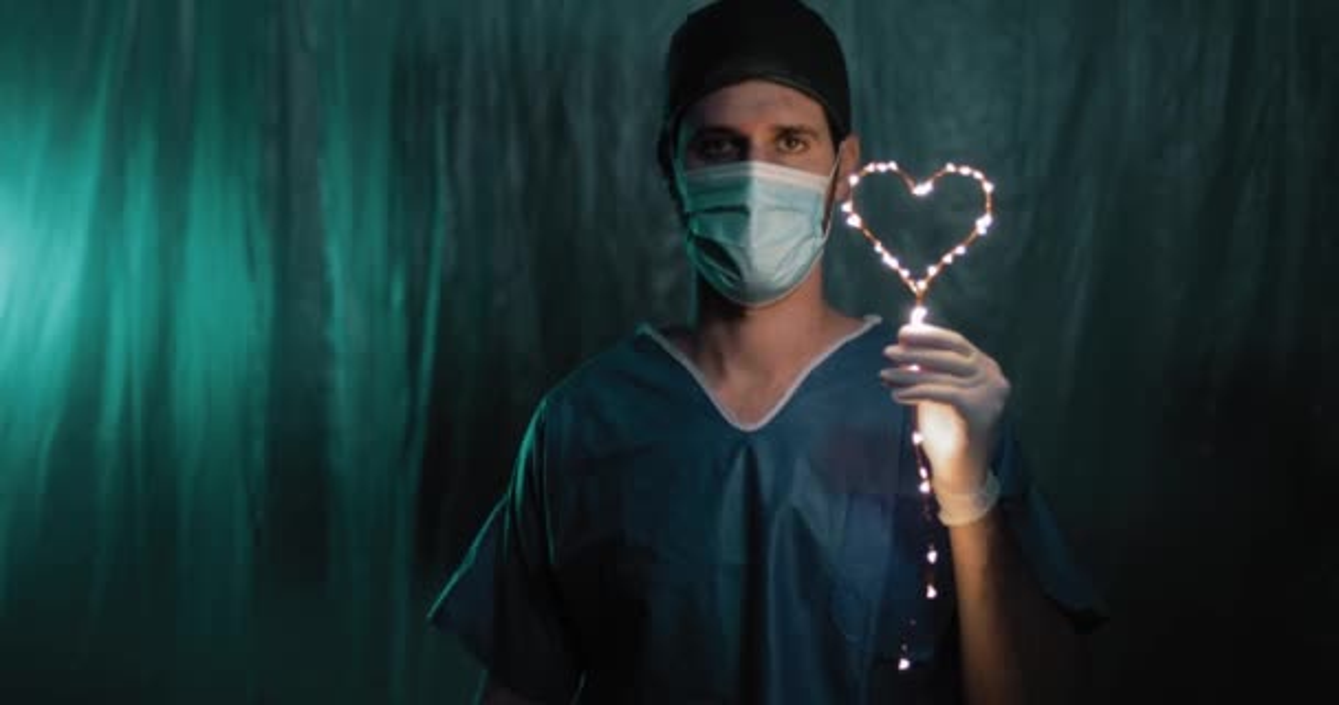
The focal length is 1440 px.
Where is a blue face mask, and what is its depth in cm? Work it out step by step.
Pixel: (754, 228)
Edges: (686, 212), (824, 243)
Size in pixels = sqrt((824 - 686)^2 + (243 - 212)^2) = 141 px
Real size ≈ 12.9 cm
Depth = focal length * real size / size in pixels = 1440 * 12.9 / 141 = 131.7 cm
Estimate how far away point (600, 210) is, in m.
1.82
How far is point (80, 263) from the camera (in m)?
1.88
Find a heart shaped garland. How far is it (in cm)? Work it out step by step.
Pixel: (917, 320)
Edges: (908, 668), (921, 183)
Size in pixels = sqrt((921 - 908)^2 + (668 - 183)^2) = 485 px
Real size ≈ 41.1 cm
Depth = focal length * real size / size in pixels = 1440 * 41.1 / 485 = 122.0 cm
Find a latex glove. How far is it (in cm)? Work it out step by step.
Pixel: (950, 402)
Edges: (921, 324), (978, 487)
Size in pixels = sqrt((978 - 921)^2 + (487 - 324)^2) = 173 px
Real size ≈ 13.9 cm
Depth = focal length * real size / size in pixels = 1440 * 13.9 / 173 = 115.7 cm
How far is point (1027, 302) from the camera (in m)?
1.78
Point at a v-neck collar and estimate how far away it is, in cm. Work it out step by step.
Pixel: (780, 402)
Edges: (692, 377), (882, 320)
Size in pixels = sqrt((882 - 692)^2 + (377 - 320)^2) = 198 px
Real size ≈ 19.0 cm
Depth = focal length * real size / size in pixels = 1440 * 19.0 / 198 = 138.2 cm
